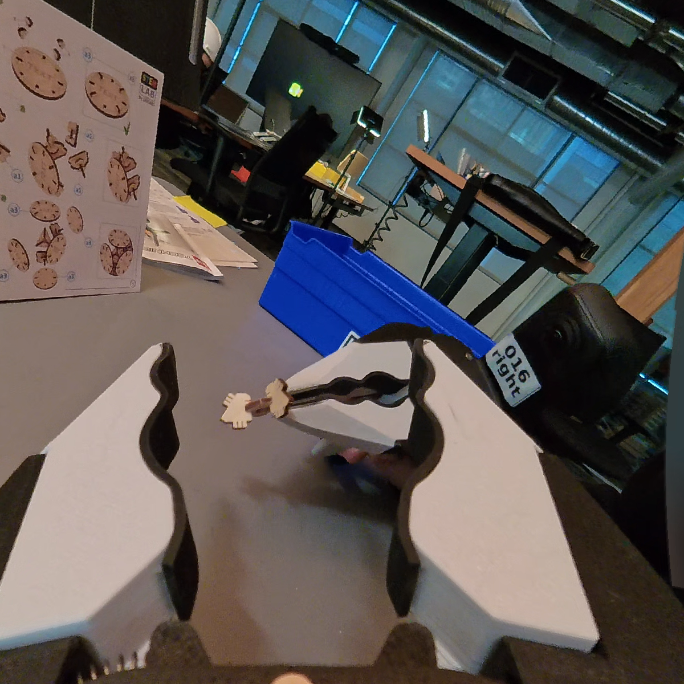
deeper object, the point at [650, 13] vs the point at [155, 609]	The point at [650, 13].
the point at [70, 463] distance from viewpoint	3.2 in.
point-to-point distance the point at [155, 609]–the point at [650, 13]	198.5 in.
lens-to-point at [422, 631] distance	2.3 in.
